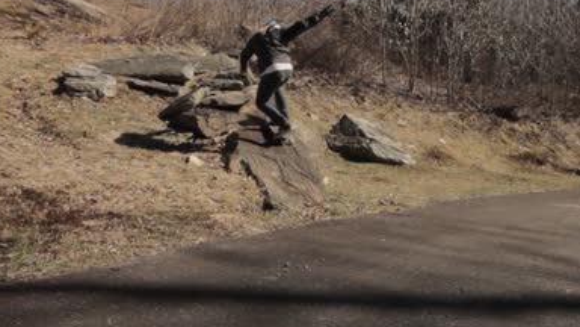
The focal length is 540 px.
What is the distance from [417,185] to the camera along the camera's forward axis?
34.6 feet

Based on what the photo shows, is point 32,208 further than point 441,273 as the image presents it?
Yes

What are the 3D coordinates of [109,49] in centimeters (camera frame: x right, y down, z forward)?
(-469, -297, 1406)

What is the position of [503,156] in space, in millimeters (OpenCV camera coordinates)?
(6383, -215, 16134)

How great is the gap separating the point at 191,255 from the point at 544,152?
14898mm

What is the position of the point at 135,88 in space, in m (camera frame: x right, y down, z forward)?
(-3.38, -1.65, 11.88)

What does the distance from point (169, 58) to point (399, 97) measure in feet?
26.0

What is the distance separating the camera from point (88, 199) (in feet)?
21.0

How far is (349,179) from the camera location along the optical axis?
399 inches

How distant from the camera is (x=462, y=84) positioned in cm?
1857

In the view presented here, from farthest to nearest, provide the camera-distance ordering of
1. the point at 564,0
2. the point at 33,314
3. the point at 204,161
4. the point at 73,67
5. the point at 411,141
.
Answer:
1. the point at 564,0
2. the point at 411,141
3. the point at 73,67
4. the point at 204,161
5. the point at 33,314

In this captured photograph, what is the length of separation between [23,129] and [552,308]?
8.23 meters

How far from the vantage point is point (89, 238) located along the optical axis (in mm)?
5262

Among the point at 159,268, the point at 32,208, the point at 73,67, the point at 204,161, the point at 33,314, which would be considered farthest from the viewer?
the point at 73,67

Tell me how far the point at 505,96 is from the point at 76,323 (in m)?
18.0

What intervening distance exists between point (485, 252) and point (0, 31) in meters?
14.8

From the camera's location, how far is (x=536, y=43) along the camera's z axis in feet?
64.0

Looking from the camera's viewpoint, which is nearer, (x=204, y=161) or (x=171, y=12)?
(x=204, y=161)

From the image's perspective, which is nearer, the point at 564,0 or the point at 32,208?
the point at 32,208

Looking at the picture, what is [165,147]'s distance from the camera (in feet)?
30.1

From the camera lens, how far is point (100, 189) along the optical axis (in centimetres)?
675

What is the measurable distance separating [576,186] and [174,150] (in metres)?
9.70

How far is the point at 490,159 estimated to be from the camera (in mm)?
15635
